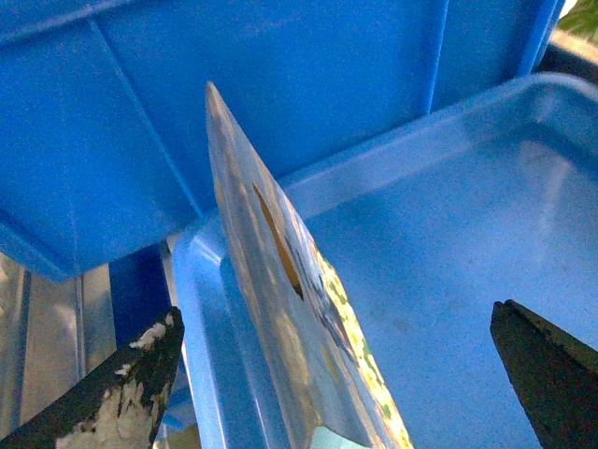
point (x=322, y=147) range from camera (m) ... 0.27
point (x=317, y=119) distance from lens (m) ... 0.25
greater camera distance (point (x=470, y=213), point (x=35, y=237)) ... point (x=470, y=213)
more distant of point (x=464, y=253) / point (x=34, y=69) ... point (x=464, y=253)
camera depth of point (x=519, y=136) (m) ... 0.30
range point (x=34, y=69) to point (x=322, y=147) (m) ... 0.17
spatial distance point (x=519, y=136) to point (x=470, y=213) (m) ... 0.09
